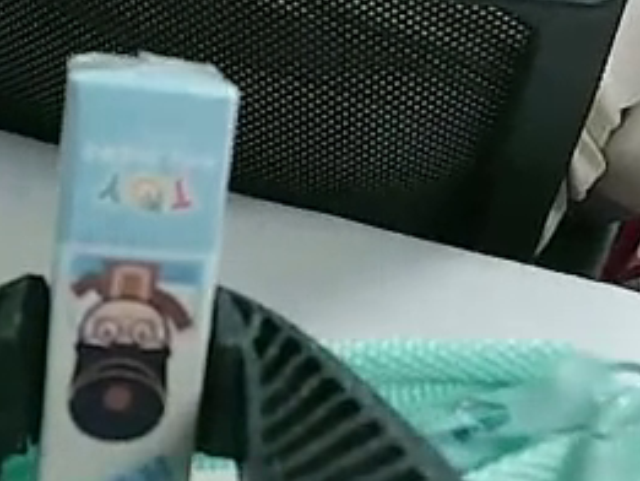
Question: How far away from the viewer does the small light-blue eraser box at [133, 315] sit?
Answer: 125 millimeters.

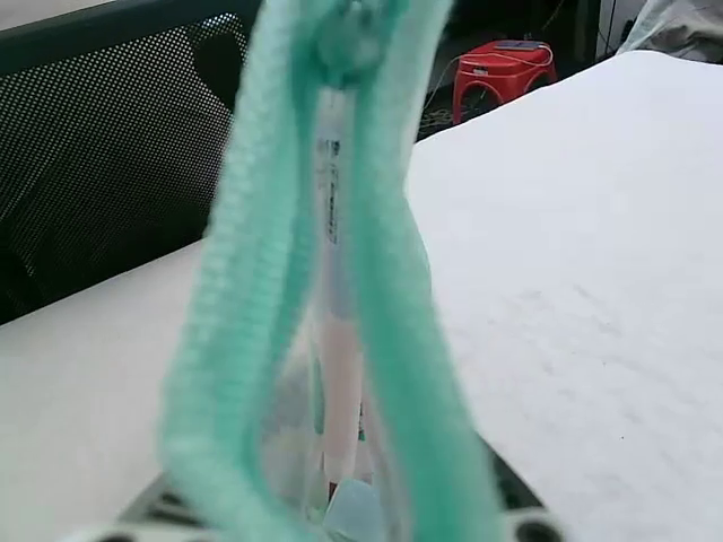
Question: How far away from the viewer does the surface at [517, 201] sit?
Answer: 324 millimeters.

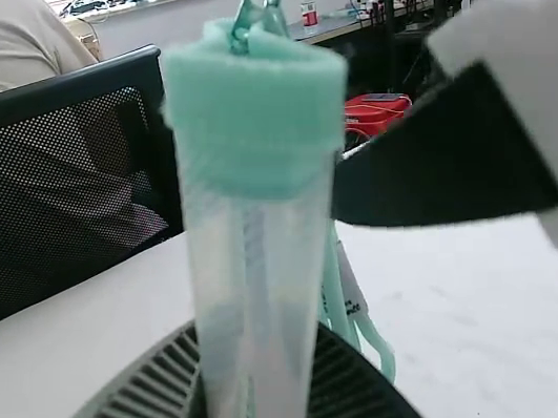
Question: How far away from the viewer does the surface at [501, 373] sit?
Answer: 234 millimeters.

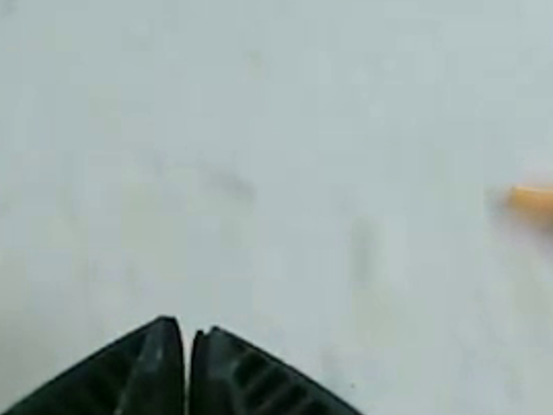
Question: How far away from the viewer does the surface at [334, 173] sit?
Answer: 198 millimeters.

